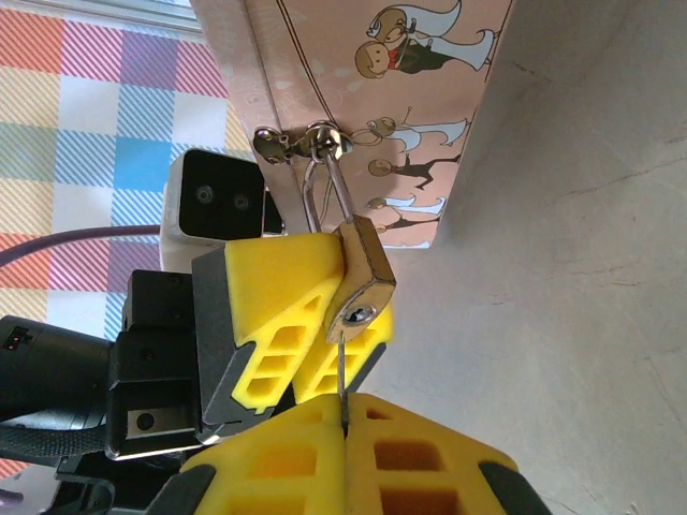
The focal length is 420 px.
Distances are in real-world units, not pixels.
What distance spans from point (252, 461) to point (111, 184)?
2.462 ft

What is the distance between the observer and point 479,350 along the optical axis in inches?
8.79

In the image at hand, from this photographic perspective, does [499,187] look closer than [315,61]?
No

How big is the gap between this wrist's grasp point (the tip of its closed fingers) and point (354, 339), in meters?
0.050

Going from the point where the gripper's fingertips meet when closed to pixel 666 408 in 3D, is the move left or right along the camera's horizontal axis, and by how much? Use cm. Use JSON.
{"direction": "right", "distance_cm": 9.7}

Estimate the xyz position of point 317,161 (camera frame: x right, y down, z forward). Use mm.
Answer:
(-8, -37, 161)

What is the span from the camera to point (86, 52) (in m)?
0.687

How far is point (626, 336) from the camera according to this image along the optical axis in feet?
0.459

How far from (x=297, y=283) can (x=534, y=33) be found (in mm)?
170

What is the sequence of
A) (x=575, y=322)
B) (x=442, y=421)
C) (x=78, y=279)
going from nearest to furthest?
(x=575, y=322), (x=442, y=421), (x=78, y=279)

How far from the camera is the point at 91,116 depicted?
692 mm

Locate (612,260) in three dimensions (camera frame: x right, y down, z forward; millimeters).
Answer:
(96, 0, 147)

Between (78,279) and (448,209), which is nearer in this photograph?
(448,209)

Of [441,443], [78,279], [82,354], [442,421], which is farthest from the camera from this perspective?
[78,279]

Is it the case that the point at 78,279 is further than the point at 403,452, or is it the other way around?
the point at 78,279

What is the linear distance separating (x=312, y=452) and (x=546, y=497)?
148mm

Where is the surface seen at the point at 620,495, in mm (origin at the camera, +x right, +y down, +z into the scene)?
(93, 78, 138)

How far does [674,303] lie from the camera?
12.5cm

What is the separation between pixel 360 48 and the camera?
12.4cm

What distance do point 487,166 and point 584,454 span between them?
0.465 feet

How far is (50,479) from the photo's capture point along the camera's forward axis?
10.13 inches

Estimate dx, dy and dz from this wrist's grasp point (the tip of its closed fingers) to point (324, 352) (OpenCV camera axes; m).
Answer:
(-0.006, -0.004, 0.048)

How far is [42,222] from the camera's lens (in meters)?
0.680

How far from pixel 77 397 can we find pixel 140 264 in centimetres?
56.8

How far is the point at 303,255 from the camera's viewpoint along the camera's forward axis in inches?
4.88

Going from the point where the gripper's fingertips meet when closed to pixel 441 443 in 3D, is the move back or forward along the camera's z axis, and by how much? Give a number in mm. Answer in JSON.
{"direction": "back", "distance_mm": 24}
